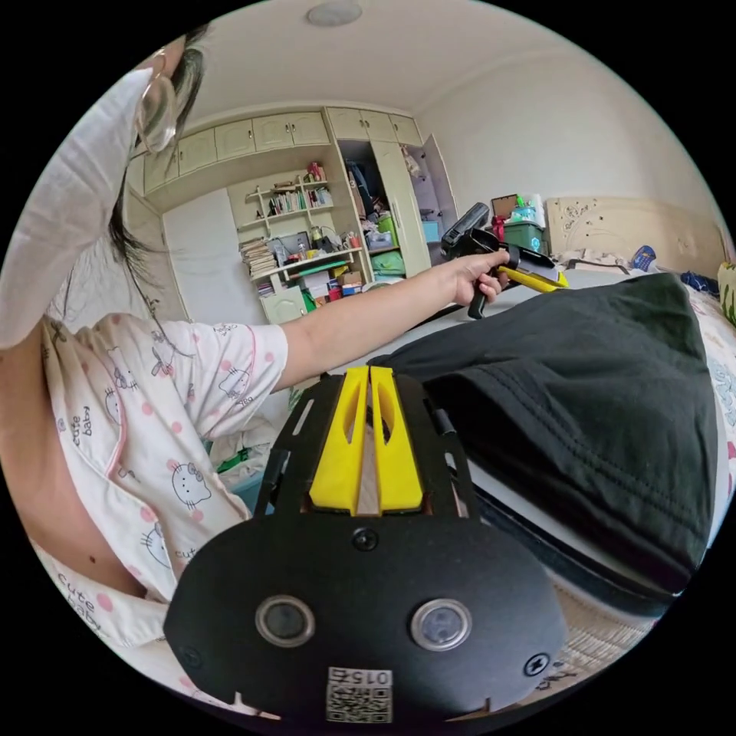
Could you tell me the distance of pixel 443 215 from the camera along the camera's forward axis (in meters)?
2.83

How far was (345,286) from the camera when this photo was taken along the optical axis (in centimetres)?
279.7

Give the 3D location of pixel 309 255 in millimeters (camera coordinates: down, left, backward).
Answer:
(-1544, 780, -2561)

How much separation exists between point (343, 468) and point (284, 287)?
2.89 m

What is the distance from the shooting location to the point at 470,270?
0.28 metres

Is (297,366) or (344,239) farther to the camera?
(344,239)

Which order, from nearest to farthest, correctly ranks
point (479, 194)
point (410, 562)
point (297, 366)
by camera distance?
point (410, 562)
point (297, 366)
point (479, 194)

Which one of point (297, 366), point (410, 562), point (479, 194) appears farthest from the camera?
point (479, 194)

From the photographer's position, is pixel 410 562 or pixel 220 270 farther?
pixel 220 270

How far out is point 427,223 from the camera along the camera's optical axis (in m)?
2.90

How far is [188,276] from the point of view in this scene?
2.20 m

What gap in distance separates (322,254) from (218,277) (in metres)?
1.54

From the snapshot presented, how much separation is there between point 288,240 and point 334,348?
3.02 meters

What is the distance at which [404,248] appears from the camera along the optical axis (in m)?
2.77

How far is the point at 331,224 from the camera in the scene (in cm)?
285.6

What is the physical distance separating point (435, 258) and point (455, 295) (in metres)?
3.53

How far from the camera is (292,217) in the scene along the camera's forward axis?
8.486 feet

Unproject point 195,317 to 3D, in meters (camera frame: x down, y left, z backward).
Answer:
(-0.774, 2.453, -2.435)

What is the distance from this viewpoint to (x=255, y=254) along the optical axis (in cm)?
214.0

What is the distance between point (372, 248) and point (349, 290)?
27.25 inches

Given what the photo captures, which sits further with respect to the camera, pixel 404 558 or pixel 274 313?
pixel 274 313

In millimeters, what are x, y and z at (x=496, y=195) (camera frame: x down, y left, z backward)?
(-2371, -1722, -1990)

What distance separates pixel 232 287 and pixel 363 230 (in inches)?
78.49
